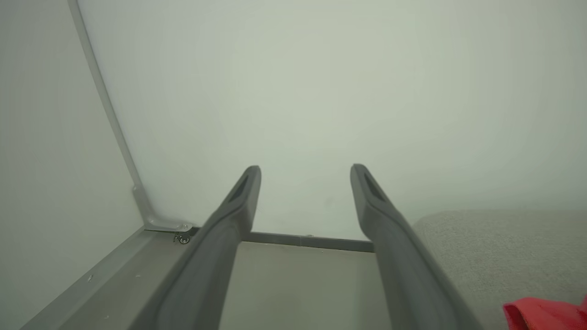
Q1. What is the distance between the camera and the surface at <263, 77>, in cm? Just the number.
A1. 66.0

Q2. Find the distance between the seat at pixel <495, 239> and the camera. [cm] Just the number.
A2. 35.9

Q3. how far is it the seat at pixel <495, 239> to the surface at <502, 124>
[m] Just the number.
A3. 0.383

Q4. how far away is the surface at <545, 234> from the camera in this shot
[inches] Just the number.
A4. 13.6

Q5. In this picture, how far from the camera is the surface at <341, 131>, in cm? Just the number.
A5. 68.0

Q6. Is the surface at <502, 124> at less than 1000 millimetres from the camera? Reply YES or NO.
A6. YES

